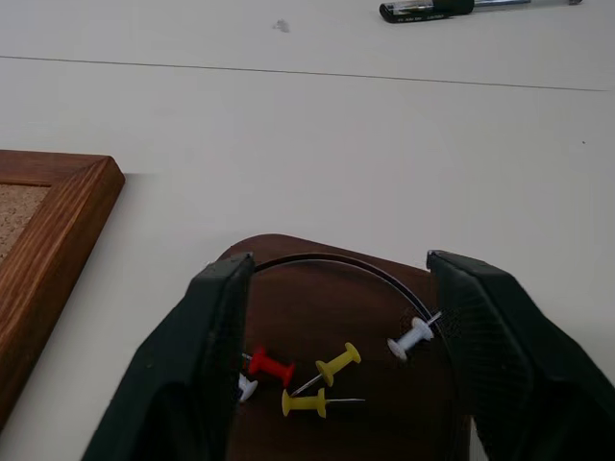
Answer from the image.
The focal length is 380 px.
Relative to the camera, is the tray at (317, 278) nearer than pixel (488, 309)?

nope

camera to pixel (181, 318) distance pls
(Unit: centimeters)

approximately 6.9 centimeters

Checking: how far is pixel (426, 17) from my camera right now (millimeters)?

approximately 299 millimeters

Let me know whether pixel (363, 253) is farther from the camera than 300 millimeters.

nope

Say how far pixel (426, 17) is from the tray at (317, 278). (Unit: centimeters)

approximately 26.0 centimeters

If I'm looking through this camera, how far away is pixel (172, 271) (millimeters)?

approximately 153 millimeters

